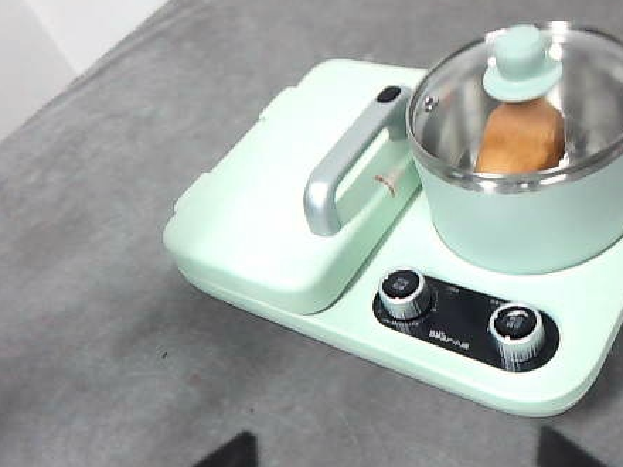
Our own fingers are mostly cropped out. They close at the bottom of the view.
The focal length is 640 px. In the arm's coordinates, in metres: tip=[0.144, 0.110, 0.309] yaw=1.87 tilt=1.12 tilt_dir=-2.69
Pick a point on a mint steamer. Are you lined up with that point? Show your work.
Mint steamer: pixel (530, 208)
Where the gripper would land if it went straight down: below the picture
Error right in the picture ≈ 0.037 m
Error up in the picture ≈ 0.238 m
Picture right, in the arm's axes = (cos(yaw), sin(yaw)) = (cos(1.87), sin(1.87)) = (-0.295, 0.956)
Picture up, in the arm's axes = (-sin(yaw), cos(yaw)) = (-0.956, -0.295)
Move = error right · picture right + error up · picture up = 0.037 · (-0.295, 0.956) + 0.238 · (-0.956, -0.295) = (-0.238, -0.035) m
New position = tip + move = (0.144, 0.110) + (-0.238, -0.035) = (-0.094, 0.075) m
Length of the move = √((-0.238)² + (-0.035)²) = 0.241 m
Lined up (within 0.02 m)? 0.241 ≥ 0.02, so no
